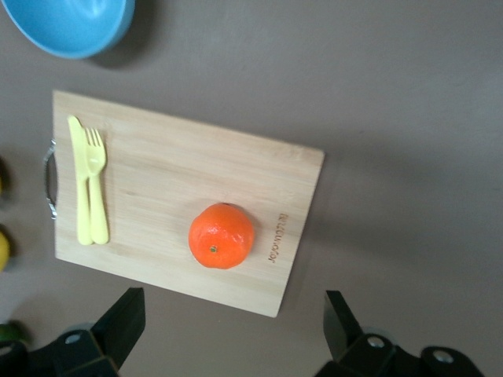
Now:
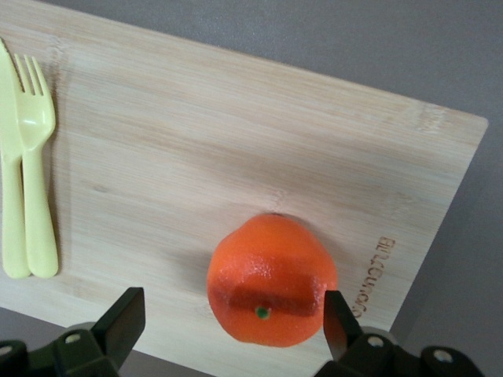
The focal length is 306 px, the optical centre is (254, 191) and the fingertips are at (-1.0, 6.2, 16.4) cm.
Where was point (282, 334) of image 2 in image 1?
[224, 261]
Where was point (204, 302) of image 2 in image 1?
[190, 254]
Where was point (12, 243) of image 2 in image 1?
[83, 225]
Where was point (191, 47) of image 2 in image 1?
[175, 120]
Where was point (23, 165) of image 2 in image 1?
[89, 182]
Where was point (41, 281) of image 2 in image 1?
[98, 247]
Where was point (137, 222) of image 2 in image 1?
[151, 211]
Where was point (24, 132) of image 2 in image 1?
[90, 165]
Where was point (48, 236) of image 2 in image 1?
[102, 221]
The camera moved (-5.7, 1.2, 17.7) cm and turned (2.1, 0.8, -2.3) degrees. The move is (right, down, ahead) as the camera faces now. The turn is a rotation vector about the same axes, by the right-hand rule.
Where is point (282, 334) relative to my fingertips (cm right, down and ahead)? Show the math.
Match in image 1: (224, 261)
Lens distortion: small
Corrected for the turn = (224, 261) rotated by (-2.1, -0.8, 2.3) degrees = (216, 272)
Parallax in x = 216 - 282 = -66 px
Pixels from centre = 216 - 254 = -38 px
Depth = (focal length · move right - pixels from centre · move ahead) / parallax = (306 · (-5.7) - (-38) · 17.7) / (-66) = (-1744.2 - (-672.6)) / (-66) = -1071.6 / (-66) = 16.2 cm
Right of the camera = (x - centre x) · depth / focal length = (282 - 254) · 16.2 / 306 = 1.5 cm
Down from the camera = (y - centre y) · depth / focal length = (334 - 191) · 16.2 / 306 = 7.6 cm
Offset = (right, down, depth) - fingertips = (1.5, 7.6, 16.2) - (-1.0, 6.2, 16.4) = (2.5, 1.4, -0.2) cm
Would closing now pinch that exact spot? maybe
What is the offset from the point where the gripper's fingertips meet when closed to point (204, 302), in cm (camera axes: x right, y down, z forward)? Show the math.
Match in image 1: (190, 254)
Lens distortion: small
Corrected for the turn = (190, 254) rotated by (-2.1, -0.8, 2.3) degrees = (182, 263)
Parallax in y = 263 - 302 = -39 px
Pixels from centre = 263 - 191 = 72 px
Depth = (focal length · move down - pixels from centre · move ahead) / parallax = (306 · 1.2 - 72 · 17.7) / (-39) = (367.2 - 1274.4) / (-39) = -907.2 / (-39) = 23.3 cm
Right of the camera = (x - centre x) · depth / focal length = (204 - 254) · 23.3 / 306 = -3.8 cm
Down from the camera = (y - centre y) · depth / focal length = (302 - 191) · 23.3 / 306 = 8.5 cm
Offset = (right, down, depth) - fingertips = (-3.8, 8.5, 23.3) - (-1.0, 6.2, 16.4) = (-2.8, 2.3, 6.9) cm
Would closing now pinch that exact spot? no
